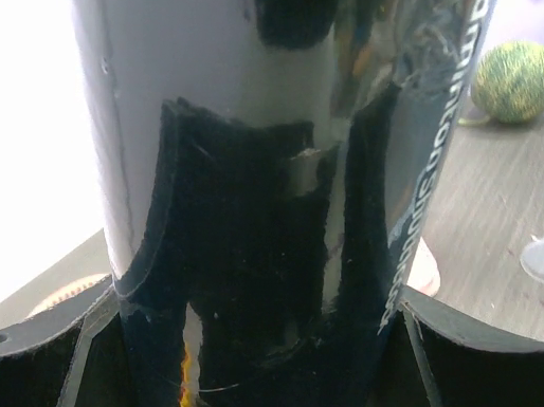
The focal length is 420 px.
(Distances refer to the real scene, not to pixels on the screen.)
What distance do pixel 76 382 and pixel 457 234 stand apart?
1.616ft

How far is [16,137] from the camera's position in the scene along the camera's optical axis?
2.015ft

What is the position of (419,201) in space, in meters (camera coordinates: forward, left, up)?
(0.072, -0.025, 0.000)

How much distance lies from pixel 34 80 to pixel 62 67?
0.05 m

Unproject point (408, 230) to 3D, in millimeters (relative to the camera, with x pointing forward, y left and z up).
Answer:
(74, -24, -5)

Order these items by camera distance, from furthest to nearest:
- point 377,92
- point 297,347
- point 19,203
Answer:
point 19,203, point 297,347, point 377,92

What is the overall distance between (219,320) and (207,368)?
0.044 ft

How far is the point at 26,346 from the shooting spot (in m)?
0.07

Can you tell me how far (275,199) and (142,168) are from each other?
2.1cm

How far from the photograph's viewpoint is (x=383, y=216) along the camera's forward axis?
0.07m

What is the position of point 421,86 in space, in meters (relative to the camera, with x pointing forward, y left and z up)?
(0.059, -0.021, 0.016)

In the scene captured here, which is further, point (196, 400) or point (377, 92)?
point (196, 400)

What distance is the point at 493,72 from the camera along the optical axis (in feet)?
1.99

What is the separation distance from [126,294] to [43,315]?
0.02m

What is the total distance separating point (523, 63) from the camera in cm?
58.2

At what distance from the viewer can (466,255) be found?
0.47 metres

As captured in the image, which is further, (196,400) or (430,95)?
(196,400)

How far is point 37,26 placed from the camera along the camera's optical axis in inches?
24.04

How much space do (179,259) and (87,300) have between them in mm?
43

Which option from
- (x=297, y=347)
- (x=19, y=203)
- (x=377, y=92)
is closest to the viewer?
(x=377, y=92)

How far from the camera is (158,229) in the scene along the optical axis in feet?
0.22

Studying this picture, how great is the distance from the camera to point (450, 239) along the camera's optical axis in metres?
0.49

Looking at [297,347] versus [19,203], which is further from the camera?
[19,203]
